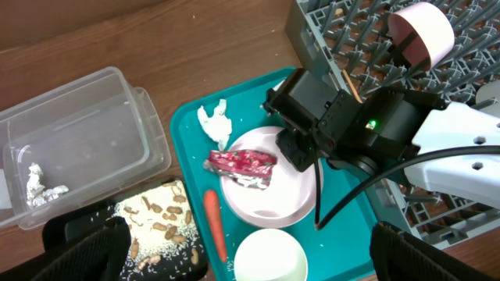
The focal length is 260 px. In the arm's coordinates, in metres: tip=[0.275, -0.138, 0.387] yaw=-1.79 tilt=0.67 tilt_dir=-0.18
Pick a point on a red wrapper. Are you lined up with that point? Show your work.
Red wrapper: at (240, 162)
Spot straight below the gripper: (256, 203)
Offset right in the picture ≈ -0.028 m
Offset up in the picture ≈ 0.072 m
Picture right, in the arm's axes = (cos(yaw), sin(yaw)) = (cos(-1.79), sin(-1.79)) = (-0.217, -0.976)
Picture up, in the arm's axes = (-sin(yaw), cos(yaw)) = (0.976, -0.217)
Move = offset right × picture right + offset up × picture up = -0.028 × (-0.217, -0.976) + 0.072 × (0.976, -0.217) = (0.076, 0.012) m
Target = tip + move = (0.275, -0.138) + (0.076, 0.012) = (0.351, -0.126) m
Length of the move = √(0.076² + 0.012²) = 0.077 m
Lined up (within 0.02 m)? 0.077 ≥ 0.02, so no
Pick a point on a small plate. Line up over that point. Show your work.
Small plate: at (273, 199)
Spot straight below the gripper: (256, 203)
Offset right in the picture ≈ 0.033 m
Offset up in the picture ≈ 0.008 m
Picture right, in the arm's axes = (cos(yaw), sin(yaw)) = (cos(-1.79), sin(-1.79)) = (-0.217, -0.976)
Picture up, in the arm's axes = (-sin(yaw), cos(yaw)) = (0.976, -0.217)
Move = offset right × picture right + offset up × picture up = 0.033 × (-0.217, -0.976) + 0.008 × (0.976, -0.217) = (0.001, -0.034) m
Target = tip + move = (0.275, -0.138) + (0.001, -0.034) = (0.276, -0.172) m
Length of the move = √(0.001² + (-0.034)²) = 0.034 m
Lined up already (within 0.02 m)? 0.034 ≥ 0.02, so no
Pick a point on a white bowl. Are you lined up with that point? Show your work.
White bowl: at (269, 257)
Spot straight below the gripper: (256, 203)
Offset right in the picture ≈ 0.024 m
Offset up in the picture ≈ -0.087 m
Picture right, in the arm's axes = (cos(yaw), sin(yaw)) = (cos(-1.79), sin(-1.79)) = (-0.217, -0.976)
Picture up, in the arm's axes = (-sin(yaw), cos(yaw)) = (0.976, -0.217)
Move = offset right × picture right + offset up × picture up = 0.024 × (-0.217, -0.976) + (-0.087) × (0.976, -0.217) = (-0.090, -0.005) m
Target = tip + move = (0.275, -0.138) + (-0.090, -0.005) = (0.185, -0.143) m
Length of the move = √((-0.090)² + (-0.005)²) = 0.090 m
Lined up (within 0.02 m)? 0.090 ≥ 0.02, so no
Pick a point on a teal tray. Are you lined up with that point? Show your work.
Teal tray: at (187, 156)
Spot straight below the gripper: (256, 203)
Offset right in the picture ≈ -0.134 m
Offset up in the picture ≈ 0.088 m
Picture right, in the arm's axes = (cos(yaw), sin(yaw)) = (cos(-1.79), sin(-1.79)) = (-0.217, -0.976)
Picture up, in the arm's axes = (-sin(yaw), cos(yaw)) = (0.976, -0.217)
Move = offset right × picture right + offset up × picture up = -0.134 × (-0.217, -0.976) + 0.088 × (0.976, -0.217) = (0.115, 0.112) m
Target = tip + move = (0.275, -0.138) + (0.115, 0.112) = (0.390, -0.026) m
Length of the move = √(0.115² + 0.112²) = 0.161 m
Lined up (within 0.02 m)? 0.161 ≥ 0.02, so no
